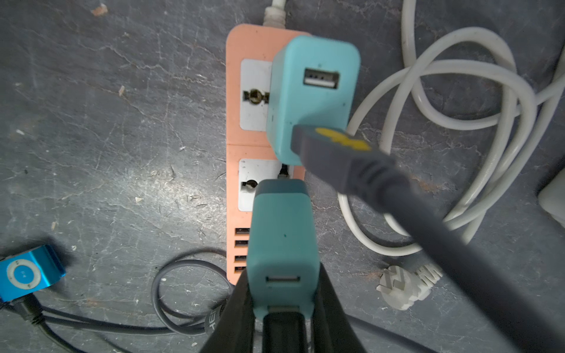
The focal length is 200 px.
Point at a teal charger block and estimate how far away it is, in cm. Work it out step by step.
Position in the image: (283, 256)
Opposite edges: (248, 249), (317, 249)
Size in the image = 317 - 248 = 69 px
True size ≈ 2.5 cm
Distance from the camera = focal length * true size / size in the image = 200 * 2.5 / 69 = 7.2 cm
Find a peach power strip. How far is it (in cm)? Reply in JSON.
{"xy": [254, 44], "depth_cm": 9.9}
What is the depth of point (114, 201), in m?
0.148
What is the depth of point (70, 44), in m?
0.114
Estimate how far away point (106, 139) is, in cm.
13.3
